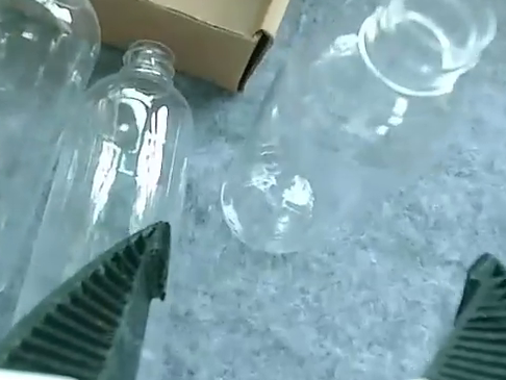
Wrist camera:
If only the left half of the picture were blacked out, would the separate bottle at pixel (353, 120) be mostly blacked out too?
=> no
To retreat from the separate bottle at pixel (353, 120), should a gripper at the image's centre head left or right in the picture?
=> left
